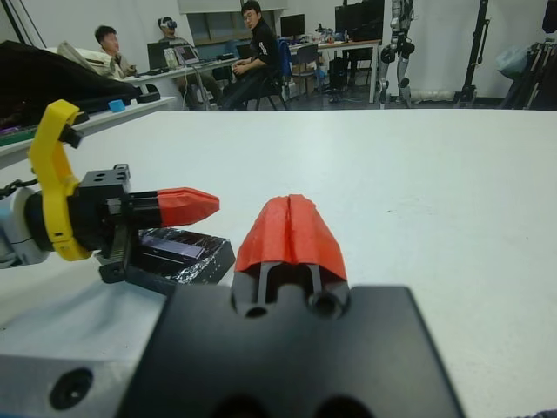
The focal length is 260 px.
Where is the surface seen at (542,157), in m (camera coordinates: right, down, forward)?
(0.323, -0.086, 0.320)

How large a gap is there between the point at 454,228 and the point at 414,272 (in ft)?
0.23

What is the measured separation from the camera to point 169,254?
0.21m

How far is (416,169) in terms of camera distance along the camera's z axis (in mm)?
328

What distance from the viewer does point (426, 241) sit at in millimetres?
217

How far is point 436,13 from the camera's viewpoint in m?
2.14

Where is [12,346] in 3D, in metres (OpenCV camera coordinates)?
(-0.201, 0.089, 0.182)

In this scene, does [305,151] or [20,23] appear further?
[20,23]

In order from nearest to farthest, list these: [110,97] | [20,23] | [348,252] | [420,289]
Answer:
[420,289]
[348,252]
[110,97]
[20,23]

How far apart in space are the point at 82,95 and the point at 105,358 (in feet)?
4.13

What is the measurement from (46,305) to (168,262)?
0.371 ft

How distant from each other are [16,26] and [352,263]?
124.93 inches

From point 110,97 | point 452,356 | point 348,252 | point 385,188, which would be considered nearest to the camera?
point 452,356

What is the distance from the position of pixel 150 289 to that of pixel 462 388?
21.5 centimetres

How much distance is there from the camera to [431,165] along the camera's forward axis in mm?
333

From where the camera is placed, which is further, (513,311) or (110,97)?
(110,97)

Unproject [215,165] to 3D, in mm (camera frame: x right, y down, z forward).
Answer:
(-116, -96, 419)

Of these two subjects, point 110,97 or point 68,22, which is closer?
point 110,97

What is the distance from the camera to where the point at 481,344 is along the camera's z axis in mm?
144

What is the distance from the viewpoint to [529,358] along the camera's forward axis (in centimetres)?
13.5

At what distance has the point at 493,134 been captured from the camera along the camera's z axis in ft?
1.31

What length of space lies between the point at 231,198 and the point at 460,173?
0.905 feet

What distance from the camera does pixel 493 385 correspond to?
127 millimetres
